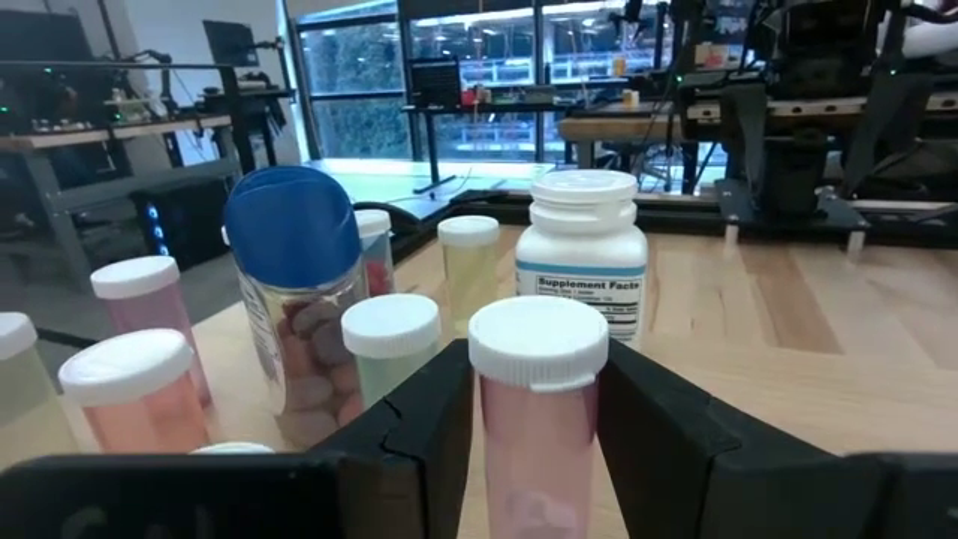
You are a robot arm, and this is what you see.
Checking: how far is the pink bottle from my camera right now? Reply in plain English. Roughly 3.4 inches.
